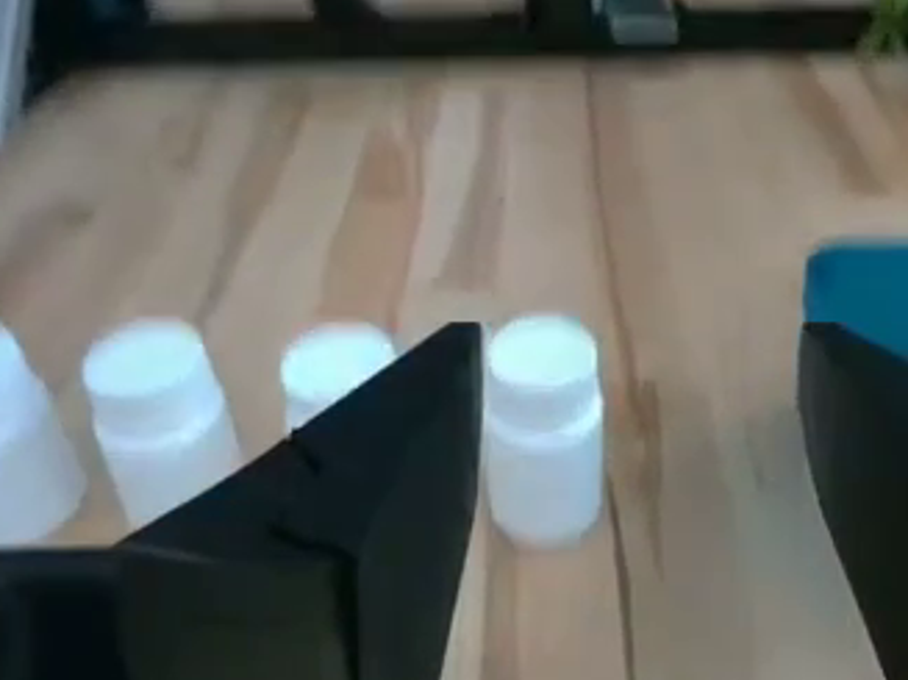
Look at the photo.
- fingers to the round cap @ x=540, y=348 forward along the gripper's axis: 6 in
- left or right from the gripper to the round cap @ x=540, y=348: left
